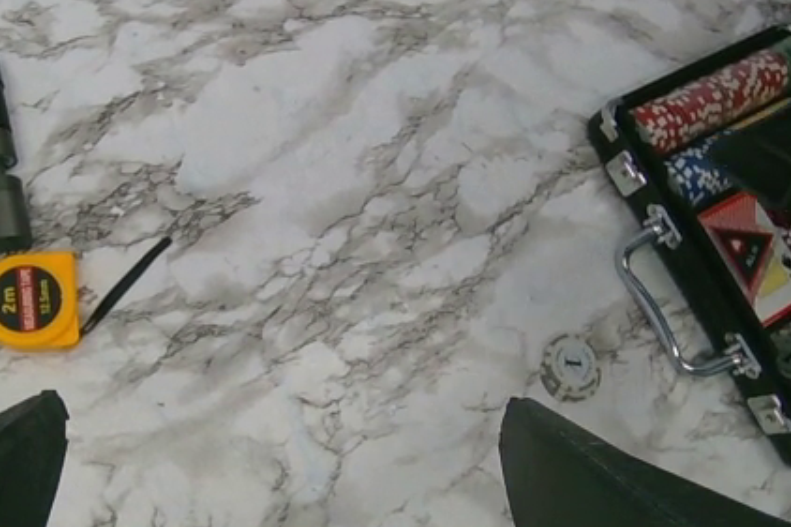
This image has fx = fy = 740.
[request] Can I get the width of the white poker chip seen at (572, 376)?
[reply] 4.1 centimetres
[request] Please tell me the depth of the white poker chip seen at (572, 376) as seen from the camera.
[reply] 49.6 centimetres
